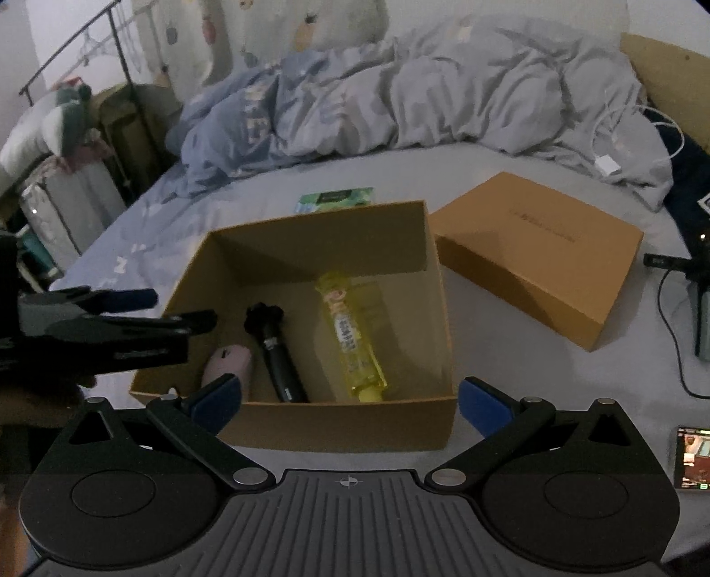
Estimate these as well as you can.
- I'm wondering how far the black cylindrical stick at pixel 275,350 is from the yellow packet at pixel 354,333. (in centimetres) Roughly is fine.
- Close to 9 cm.
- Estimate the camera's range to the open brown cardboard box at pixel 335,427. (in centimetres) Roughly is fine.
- I'd estimate 26 cm.
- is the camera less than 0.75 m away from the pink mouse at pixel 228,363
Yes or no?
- yes
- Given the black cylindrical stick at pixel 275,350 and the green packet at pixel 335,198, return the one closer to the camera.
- The black cylindrical stick is the nearer one.
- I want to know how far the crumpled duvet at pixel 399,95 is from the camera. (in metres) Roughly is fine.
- It's roughly 0.80 m from the lens.
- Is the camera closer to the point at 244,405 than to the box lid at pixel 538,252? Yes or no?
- yes
